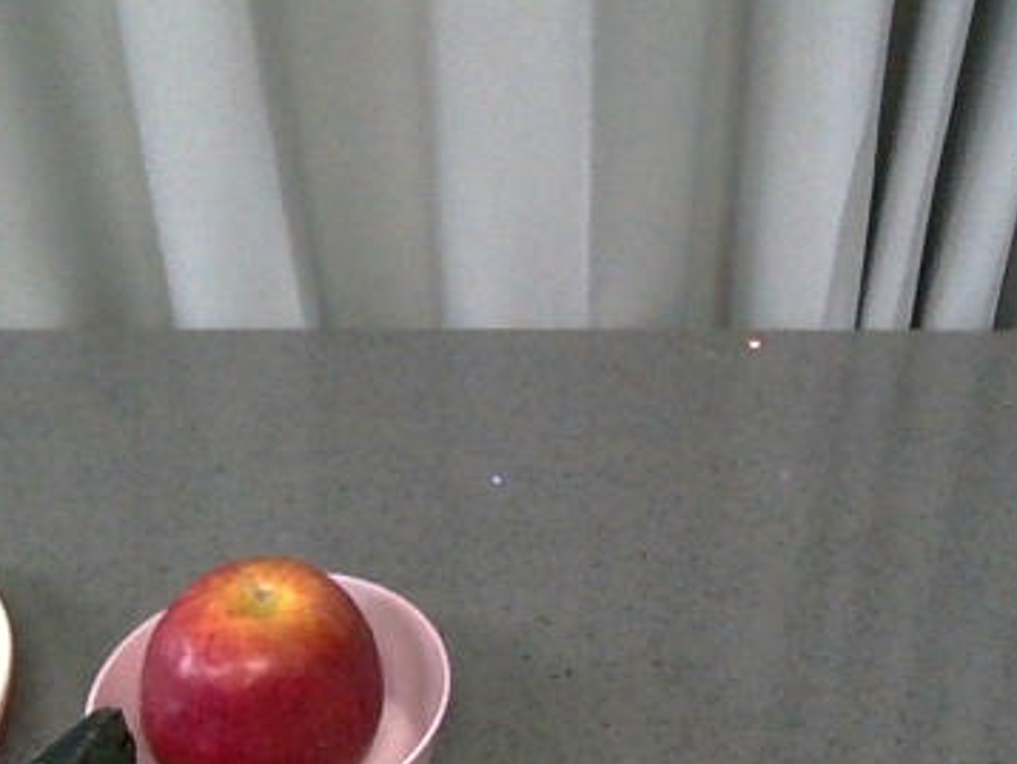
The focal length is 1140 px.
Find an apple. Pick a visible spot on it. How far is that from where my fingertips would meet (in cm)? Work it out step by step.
Where the fingertips would meet: at (599, 742), depth ≈ 10.0 cm
Apple: at (260, 665), depth ≈ 34.3 cm
Forward = object depth - fingertip depth = 34.3 - 10.0 = 24.3 cm
Right of the fingertips ≈ -8.3 cm
Down from the fingertips ≈ 3.1 cm
Total distance = √(forward² + right² + down²) = √(24.3² + (-8.3)² + 3.1²) = 25.9 cm
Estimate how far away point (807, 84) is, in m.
0.614
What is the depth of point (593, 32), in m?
0.604
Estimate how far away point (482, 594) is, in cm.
49.0
